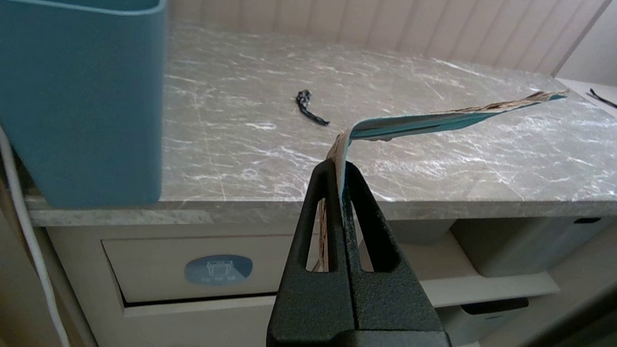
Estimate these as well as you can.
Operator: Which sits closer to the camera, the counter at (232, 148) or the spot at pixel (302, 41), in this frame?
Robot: The counter at (232, 148).
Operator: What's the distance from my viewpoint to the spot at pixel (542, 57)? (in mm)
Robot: Its depth is about 961 mm.
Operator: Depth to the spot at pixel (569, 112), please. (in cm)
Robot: It's about 79.3 cm away.
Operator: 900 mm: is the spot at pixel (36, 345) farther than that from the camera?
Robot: no
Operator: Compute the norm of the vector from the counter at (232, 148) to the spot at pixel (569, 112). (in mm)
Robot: Roughly 803 mm in a straight line.
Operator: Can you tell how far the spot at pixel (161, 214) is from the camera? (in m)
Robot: That's 0.333 m.
